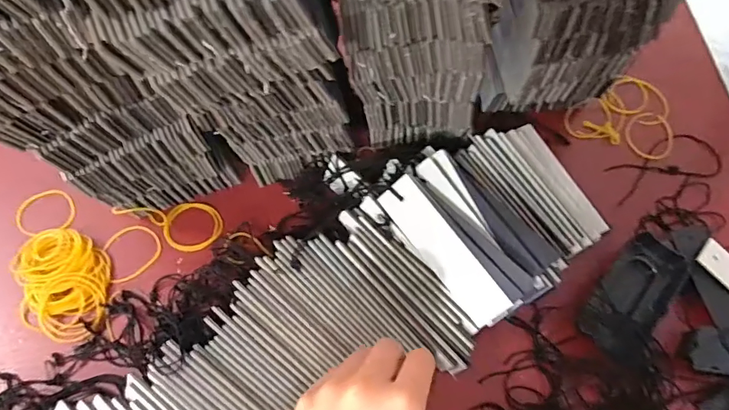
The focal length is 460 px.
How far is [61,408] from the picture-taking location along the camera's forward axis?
32.1 centimetres

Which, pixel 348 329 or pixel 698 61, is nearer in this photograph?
pixel 348 329

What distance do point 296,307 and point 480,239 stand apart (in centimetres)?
14.8

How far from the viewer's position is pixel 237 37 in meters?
0.232

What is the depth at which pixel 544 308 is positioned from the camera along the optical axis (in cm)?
36.3

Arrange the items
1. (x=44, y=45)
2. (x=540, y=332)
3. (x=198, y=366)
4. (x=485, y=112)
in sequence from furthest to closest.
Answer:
(x=485, y=112) > (x=540, y=332) > (x=198, y=366) > (x=44, y=45)

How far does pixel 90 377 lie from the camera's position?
0.347 metres

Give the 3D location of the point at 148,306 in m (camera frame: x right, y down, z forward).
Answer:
(-0.169, 0.081, 0.366)

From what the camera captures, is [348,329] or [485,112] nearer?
[348,329]

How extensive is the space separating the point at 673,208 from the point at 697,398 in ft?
0.550

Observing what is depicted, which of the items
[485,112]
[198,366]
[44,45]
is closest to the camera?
[44,45]

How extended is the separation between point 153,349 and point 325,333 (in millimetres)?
123

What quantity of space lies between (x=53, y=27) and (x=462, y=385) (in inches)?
12.97

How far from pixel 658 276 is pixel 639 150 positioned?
13.8cm

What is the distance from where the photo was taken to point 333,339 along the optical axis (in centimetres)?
33.5

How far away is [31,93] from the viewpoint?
0.247 metres

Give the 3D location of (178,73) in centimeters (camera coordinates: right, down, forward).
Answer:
(-9.4, -6.6, 24.4)

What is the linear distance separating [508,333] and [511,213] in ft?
0.319

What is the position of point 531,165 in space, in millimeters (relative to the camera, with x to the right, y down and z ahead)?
(151, -35, 408)

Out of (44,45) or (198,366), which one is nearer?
(44,45)

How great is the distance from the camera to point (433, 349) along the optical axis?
0.327m

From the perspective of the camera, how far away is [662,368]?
13.34 inches

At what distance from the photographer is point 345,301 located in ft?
1.131
